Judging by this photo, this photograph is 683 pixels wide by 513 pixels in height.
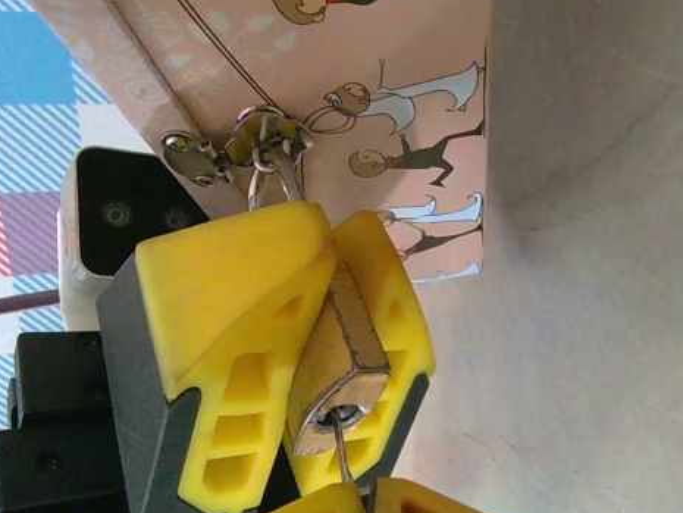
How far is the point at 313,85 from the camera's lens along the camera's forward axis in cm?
13.7

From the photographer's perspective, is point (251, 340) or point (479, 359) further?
point (479, 359)

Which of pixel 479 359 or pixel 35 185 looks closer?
pixel 479 359

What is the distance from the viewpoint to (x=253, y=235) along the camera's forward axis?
4.11 inches

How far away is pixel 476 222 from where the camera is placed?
19.0cm

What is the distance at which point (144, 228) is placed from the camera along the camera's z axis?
0.180 meters

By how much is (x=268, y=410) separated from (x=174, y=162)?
0.071 m

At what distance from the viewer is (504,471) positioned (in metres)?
0.258

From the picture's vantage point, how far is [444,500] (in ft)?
0.257

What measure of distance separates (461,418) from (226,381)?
23.1 cm

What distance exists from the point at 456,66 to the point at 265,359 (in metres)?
0.083

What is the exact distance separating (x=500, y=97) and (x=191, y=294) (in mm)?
187

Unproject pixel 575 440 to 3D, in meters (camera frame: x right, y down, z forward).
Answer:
(0.085, 0.067, 0.204)

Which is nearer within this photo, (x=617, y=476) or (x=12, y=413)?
(x=12, y=413)

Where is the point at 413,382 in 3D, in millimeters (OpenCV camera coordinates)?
(16, 28, 125)

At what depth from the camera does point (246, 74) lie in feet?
0.430

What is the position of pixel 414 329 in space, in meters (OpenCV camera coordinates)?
(0.015, 0.015, 0.116)

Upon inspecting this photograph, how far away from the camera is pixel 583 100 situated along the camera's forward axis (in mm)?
191

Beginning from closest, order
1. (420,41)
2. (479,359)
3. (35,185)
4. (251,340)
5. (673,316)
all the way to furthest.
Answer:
(251,340)
(420,41)
(673,316)
(479,359)
(35,185)

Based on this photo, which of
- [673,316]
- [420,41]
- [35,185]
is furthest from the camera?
[35,185]

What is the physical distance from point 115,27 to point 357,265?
0.066 metres

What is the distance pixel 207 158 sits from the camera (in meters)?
0.146

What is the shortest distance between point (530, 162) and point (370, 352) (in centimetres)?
15.3
